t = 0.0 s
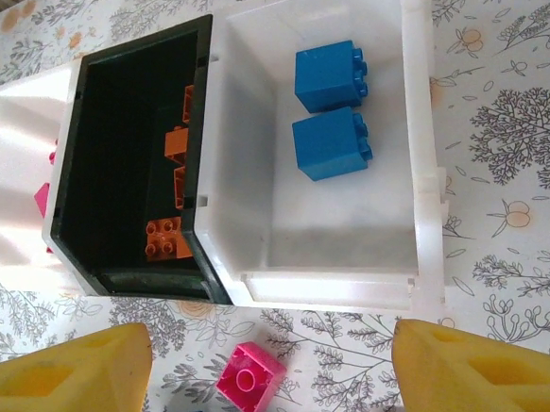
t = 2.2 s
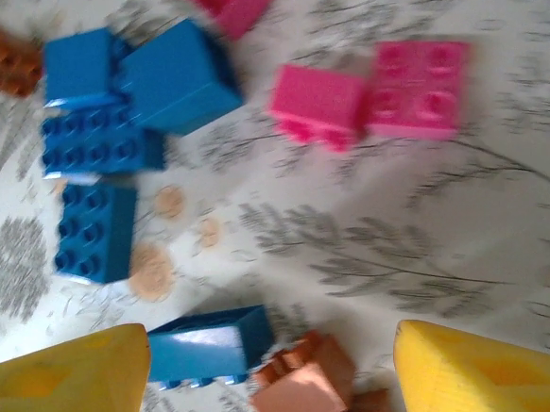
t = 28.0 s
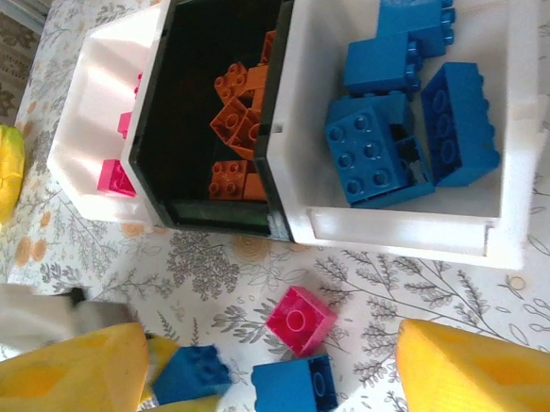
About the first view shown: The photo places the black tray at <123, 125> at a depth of 11.7in.
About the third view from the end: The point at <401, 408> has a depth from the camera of 8.3in.
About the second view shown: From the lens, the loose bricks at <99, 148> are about 6.8in away.
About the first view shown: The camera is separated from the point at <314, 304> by 8.2in.
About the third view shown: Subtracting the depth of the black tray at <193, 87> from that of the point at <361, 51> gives -2.7in.
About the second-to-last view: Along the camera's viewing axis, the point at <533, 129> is 5.3in out.
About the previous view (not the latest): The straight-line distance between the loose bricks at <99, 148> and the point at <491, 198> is 6.7in.
